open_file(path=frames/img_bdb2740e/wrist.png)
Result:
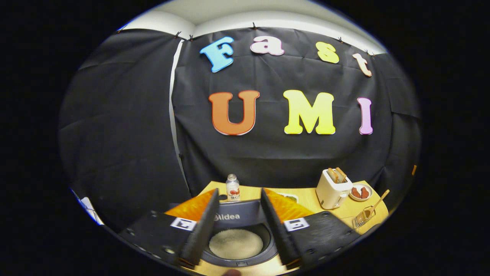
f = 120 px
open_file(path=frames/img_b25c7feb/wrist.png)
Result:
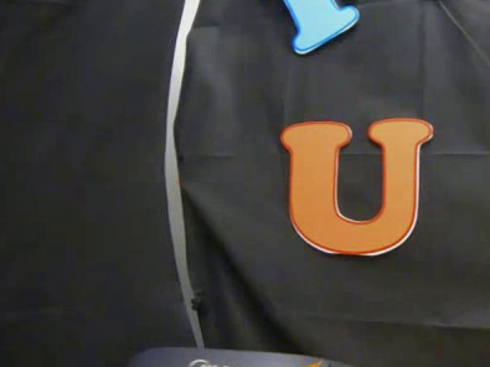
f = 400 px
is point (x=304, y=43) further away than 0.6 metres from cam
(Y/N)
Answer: Y
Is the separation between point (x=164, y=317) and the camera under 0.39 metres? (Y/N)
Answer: N
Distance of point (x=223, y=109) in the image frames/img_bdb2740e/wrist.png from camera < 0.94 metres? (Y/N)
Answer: Y
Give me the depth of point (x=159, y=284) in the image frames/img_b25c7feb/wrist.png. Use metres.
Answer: 0.922 metres
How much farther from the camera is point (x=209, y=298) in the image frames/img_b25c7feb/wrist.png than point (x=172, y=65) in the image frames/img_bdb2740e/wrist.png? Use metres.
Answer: 0.350 metres
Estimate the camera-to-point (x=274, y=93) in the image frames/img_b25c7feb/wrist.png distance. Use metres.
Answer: 0.885 metres
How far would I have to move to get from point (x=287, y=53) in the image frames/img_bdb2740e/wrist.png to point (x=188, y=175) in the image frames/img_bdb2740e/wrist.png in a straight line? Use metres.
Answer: 1.248 metres
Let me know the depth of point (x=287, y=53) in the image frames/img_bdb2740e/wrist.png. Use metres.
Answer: 0.579 metres
